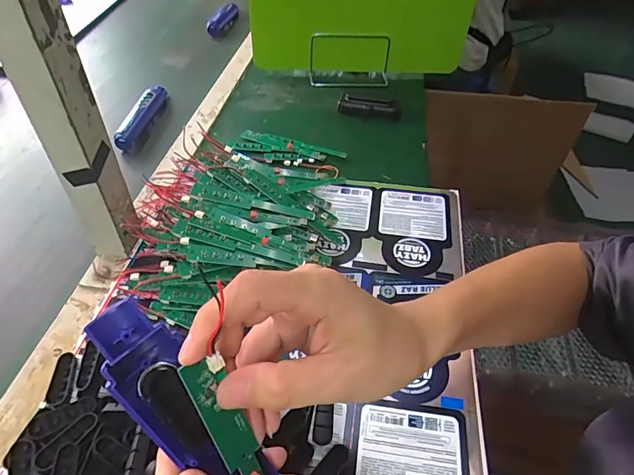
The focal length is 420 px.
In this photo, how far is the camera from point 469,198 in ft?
4.202

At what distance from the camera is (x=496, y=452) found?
38.94 inches

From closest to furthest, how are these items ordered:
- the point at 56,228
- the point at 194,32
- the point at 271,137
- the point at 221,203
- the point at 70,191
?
the point at 70,191 < the point at 221,203 < the point at 56,228 < the point at 271,137 < the point at 194,32

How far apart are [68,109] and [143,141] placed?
33.2cm

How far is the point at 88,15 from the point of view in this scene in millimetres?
1119

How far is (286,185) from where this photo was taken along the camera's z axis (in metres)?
0.530

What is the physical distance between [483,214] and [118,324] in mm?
981

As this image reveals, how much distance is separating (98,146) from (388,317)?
0.325m

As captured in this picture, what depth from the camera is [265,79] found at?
2.682ft

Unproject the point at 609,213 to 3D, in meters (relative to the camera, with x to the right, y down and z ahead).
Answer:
(1.383, -0.112, 1.966)

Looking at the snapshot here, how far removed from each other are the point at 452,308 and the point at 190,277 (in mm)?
266

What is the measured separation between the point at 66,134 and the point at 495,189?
1188mm

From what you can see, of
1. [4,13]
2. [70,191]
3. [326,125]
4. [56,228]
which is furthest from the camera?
[326,125]

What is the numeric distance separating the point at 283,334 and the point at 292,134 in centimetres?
55.9

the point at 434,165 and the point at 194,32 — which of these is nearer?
the point at 194,32

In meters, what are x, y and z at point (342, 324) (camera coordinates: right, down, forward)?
(0.013, 0.043, 0.211)

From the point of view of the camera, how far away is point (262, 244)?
0.451 m

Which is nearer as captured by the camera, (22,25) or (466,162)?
(22,25)

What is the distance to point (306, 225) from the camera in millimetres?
483

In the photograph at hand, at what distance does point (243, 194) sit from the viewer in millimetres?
494

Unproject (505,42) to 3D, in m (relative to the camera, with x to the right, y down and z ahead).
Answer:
(0.765, -0.790, 1.681)

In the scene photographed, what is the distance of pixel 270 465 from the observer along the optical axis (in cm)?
24.3

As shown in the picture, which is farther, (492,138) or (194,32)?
(492,138)
